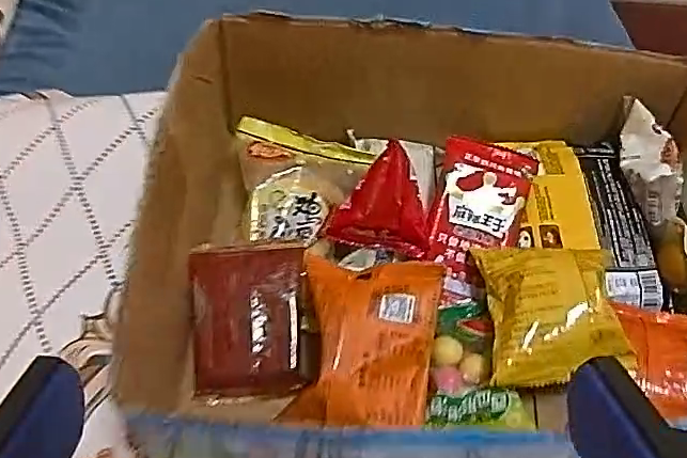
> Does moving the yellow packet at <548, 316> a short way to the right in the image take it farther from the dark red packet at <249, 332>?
yes
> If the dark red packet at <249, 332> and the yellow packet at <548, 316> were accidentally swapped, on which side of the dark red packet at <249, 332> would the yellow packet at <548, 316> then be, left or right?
left
